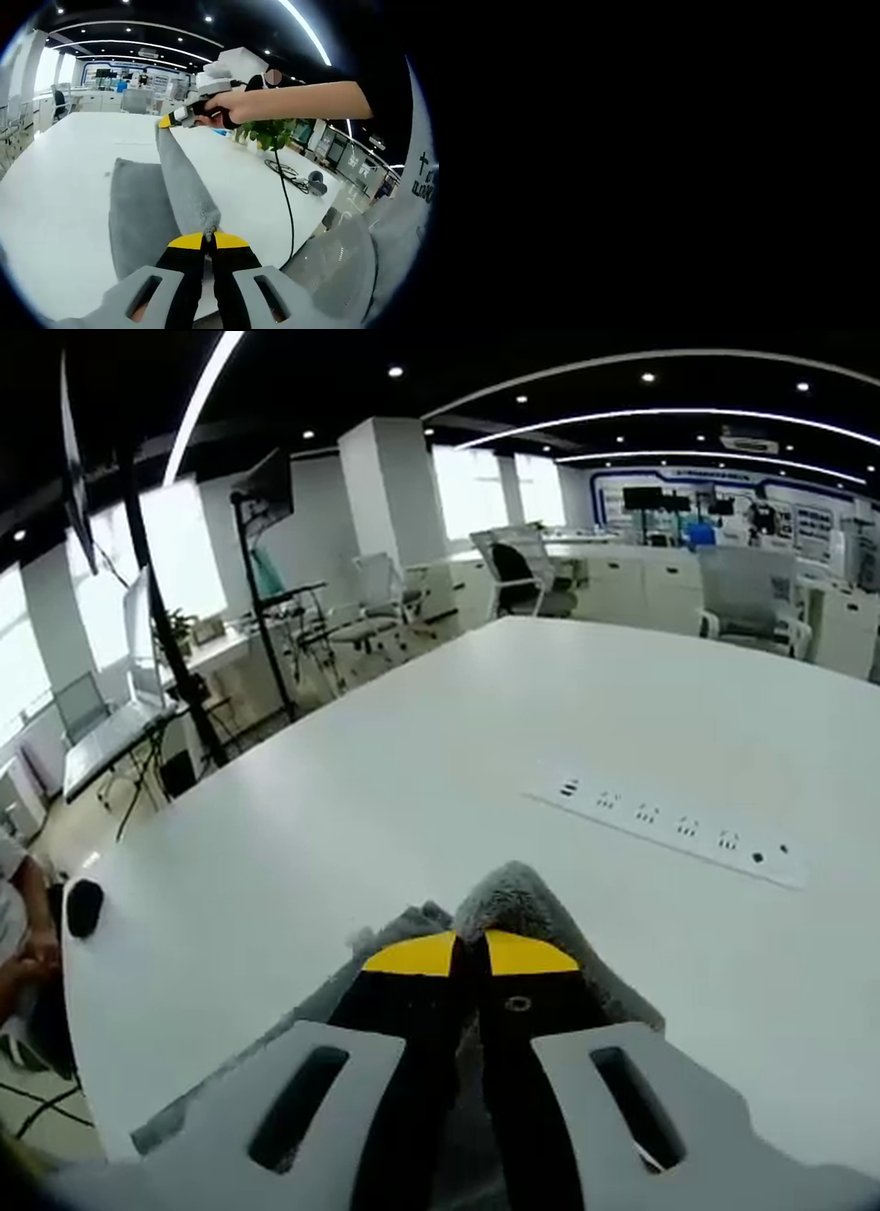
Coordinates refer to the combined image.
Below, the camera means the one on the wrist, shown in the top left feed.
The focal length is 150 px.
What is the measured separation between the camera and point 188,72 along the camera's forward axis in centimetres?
543.6

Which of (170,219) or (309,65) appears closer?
(170,219)

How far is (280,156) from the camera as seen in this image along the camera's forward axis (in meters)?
1.099

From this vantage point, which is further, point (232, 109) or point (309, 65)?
point (309, 65)

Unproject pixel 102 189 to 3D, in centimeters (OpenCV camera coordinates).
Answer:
(-25.7, 5.0, 26.0)

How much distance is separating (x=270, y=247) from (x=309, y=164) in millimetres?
1296

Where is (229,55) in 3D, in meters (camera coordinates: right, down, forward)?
(0.445, -3.130, 3.182)

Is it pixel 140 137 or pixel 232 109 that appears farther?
pixel 140 137

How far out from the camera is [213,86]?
0.248m

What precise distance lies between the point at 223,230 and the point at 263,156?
0.731 metres

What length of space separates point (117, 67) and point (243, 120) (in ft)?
22.412

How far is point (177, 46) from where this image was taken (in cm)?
371.9

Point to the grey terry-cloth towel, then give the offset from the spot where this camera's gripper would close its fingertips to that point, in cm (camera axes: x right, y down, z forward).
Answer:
[148,219], offset (-12.5, 5.1, 12.1)

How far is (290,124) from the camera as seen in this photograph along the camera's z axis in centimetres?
75.9

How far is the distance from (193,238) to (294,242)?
0.331m

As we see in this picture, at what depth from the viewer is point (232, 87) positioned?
0.924ft

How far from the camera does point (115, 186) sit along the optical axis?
0.928 ft

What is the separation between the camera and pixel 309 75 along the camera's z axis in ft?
9.121
